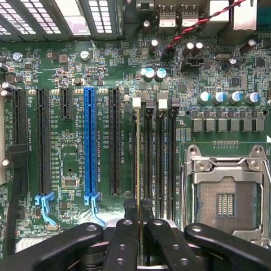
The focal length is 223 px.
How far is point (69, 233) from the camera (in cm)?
9.5
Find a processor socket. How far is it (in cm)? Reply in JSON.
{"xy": [225, 195], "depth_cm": 19.1}
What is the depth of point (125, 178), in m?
0.193
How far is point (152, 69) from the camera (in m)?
0.190
